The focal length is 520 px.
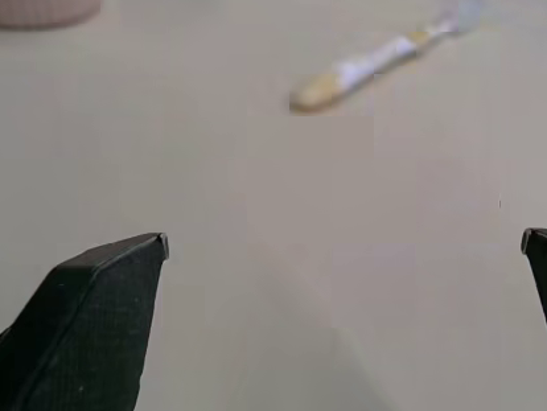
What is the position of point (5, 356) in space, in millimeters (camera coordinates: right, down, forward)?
(-31, 18, 64)

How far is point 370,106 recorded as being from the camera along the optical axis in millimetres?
265

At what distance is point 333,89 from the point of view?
26.0cm

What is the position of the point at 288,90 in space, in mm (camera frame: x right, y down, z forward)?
(8, -60, 272)

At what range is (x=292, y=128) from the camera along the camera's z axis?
0.808 feet

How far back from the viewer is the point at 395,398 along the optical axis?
14.1 cm

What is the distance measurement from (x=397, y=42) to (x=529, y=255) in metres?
0.224

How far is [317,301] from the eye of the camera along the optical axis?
168 millimetres

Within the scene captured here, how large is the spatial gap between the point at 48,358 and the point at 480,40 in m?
0.344

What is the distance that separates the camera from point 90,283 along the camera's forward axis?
0.075 m

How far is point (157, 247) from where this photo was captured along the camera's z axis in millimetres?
101

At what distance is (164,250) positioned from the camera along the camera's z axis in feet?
0.341

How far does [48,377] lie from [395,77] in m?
0.263

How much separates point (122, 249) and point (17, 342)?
26 millimetres

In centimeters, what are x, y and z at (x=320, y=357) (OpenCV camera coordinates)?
(1.4, 4.5, 15.2)

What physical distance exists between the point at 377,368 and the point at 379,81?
7.09 inches

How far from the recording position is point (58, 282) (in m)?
0.075
